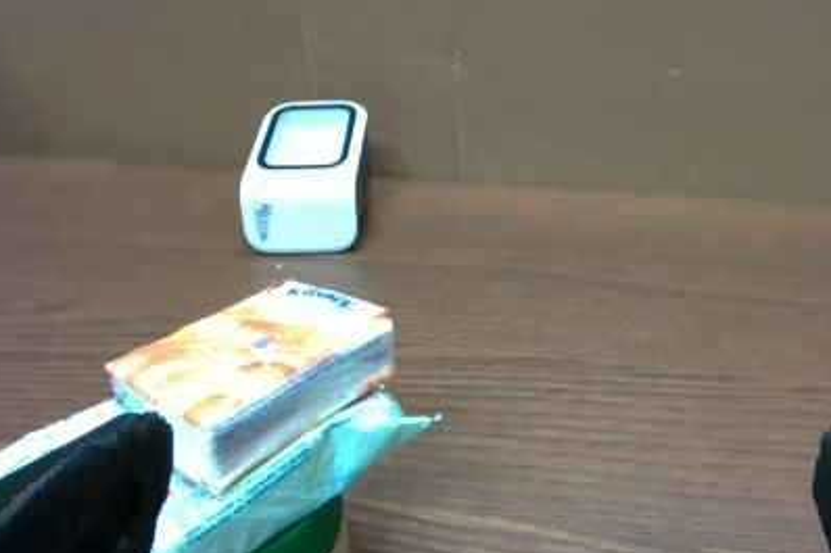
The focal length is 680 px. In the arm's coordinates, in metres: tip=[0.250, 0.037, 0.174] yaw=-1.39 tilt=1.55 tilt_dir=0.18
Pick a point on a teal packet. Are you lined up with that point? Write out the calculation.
Teal packet: at (216, 526)
Where the gripper would land if it went straight down: below the picture
Offset right in the picture: about -0.078 m
Offset up in the picture: about 0.056 m
Picture right, in the arm's axes = (cos(yaw), sin(yaw)) = (cos(-1.39), sin(-1.39)) = (0.180, -0.984)
Picture up, in the arm's axes = (-sin(yaw), cos(yaw)) = (0.984, 0.180)
Move = offset right * picture right + offset up * picture up = -0.078 * (0.180, -0.984) + 0.056 * (0.984, 0.180) = (0.041, 0.087) m
Goal = tip + move = (0.250, 0.037) + (0.041, 0.087) = (0.291, 0.124) m
Distance to move = sqrt(0.041^2 + 0.087^2) = 0.096 m
Lined up (within 0.02 m)? 0.096 >= 0.02, so no
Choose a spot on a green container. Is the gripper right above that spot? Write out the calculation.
Green container: at (303, 551)
Where the gripper would land if it went straight down: below the picture
Offset right in the picture: about -0.063 m
Offset up in the picture: about 0.076 m
Picture right, in the arm's axes = (cos(yaw), sin(yaw)) = (cos(-1.39), sin(-1.39)) = (0.180, -0.984)
Picture up, in the arm's axes = (-sin(yaw), cos(yaw)) = (0.984, 0.180)
Move = offset right * picture right + offset up * picture up = -0.063 * (0.180, -0.984) + 0.076 * (0.984, 0.180) = (0.063, 0.076) m
Goal = tip + move = (0.250, 0.037) + (0.063, 0.076) = (0.313, 0.113) m
Distance to move = sqrt(0.063^2 + 0.076^2) = 0.099 m
Lined up (within 0.02 m)? 0.099 >= 0.02, so no
